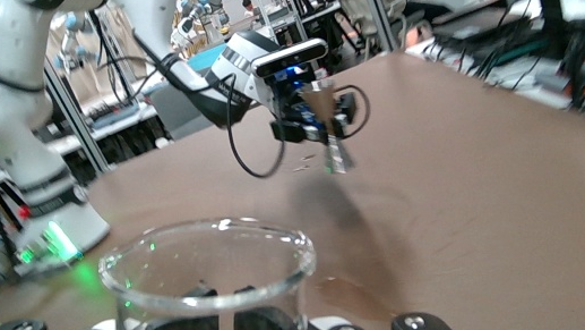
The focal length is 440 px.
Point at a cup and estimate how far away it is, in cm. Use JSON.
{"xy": [212, 322], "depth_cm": 9.8}
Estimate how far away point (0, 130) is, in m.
0.866
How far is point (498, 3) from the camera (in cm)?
139.2
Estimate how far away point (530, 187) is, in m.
0.577
